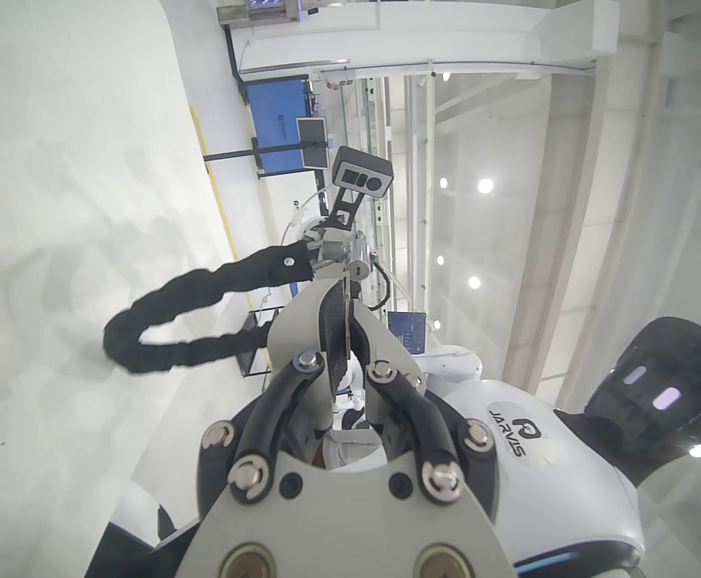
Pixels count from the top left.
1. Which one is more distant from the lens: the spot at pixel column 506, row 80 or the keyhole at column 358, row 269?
spot at pixel column 506, row 80
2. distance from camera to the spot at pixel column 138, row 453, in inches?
11
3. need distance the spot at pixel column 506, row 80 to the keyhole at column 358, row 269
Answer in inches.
194
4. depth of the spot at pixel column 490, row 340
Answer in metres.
4.53
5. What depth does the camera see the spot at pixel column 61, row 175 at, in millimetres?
225
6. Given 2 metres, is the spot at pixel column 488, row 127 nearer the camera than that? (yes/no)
no
